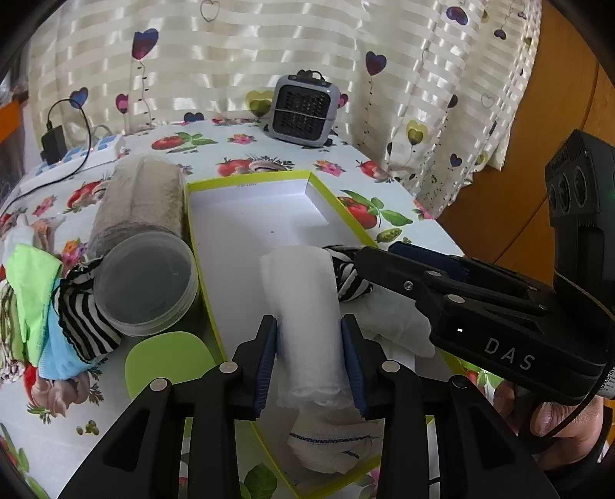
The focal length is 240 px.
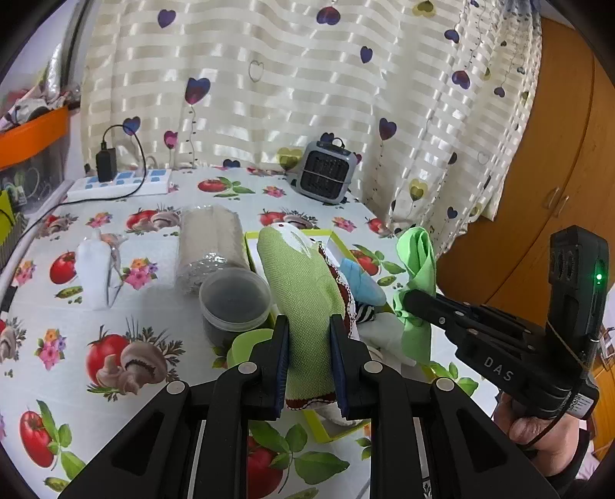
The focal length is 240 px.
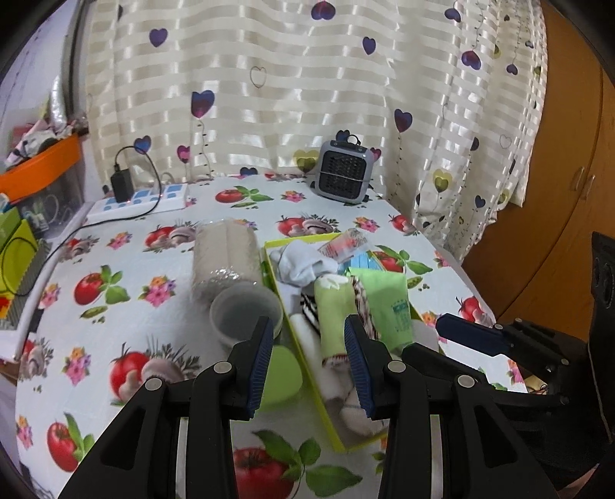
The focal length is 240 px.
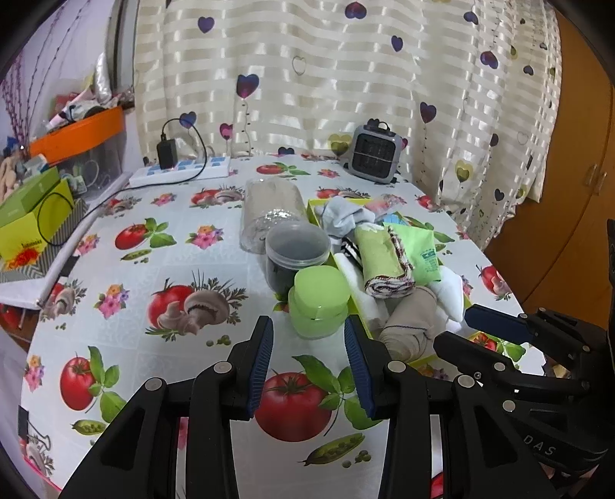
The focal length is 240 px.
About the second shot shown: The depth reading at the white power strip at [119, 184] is 35.1 cm.
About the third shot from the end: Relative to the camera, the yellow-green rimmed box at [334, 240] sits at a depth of 38.8 cm.
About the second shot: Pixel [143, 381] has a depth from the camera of 16.8 cm.
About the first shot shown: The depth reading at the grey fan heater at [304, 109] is 35.8 cm.
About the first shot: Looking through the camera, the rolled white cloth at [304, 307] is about 10.5 cm away.
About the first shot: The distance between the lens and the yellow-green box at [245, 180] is 24.8 cm.
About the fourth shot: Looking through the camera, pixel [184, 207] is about 38.4 cm away.
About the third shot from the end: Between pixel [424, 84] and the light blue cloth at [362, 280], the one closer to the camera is the light blue cloth at [362, 280].
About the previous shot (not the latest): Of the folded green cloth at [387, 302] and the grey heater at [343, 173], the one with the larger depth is the grey heater.
